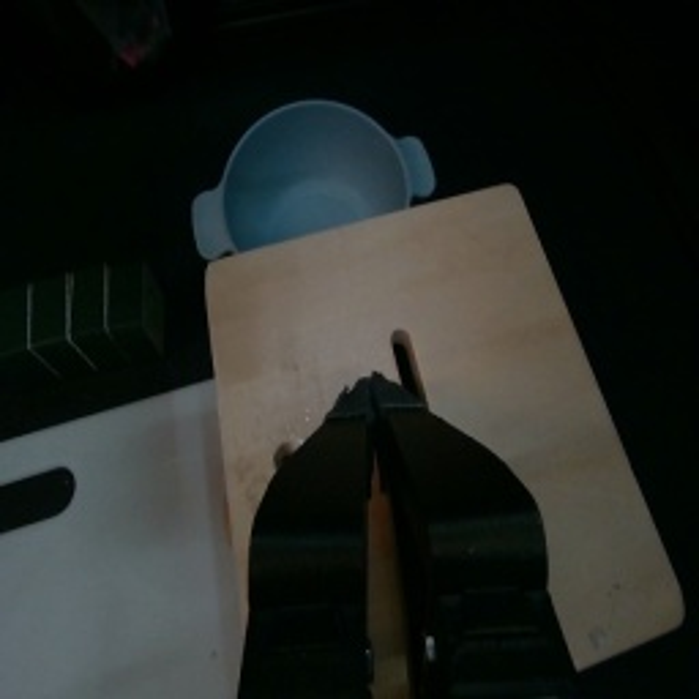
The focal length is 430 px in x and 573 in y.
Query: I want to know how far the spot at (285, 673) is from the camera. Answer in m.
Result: 0.065
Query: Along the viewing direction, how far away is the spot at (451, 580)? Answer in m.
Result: 0.071
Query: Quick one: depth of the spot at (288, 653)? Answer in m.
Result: 0.067
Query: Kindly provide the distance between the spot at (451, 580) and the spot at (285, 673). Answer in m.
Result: 0.029
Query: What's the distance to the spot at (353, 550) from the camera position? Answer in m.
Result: 0.071
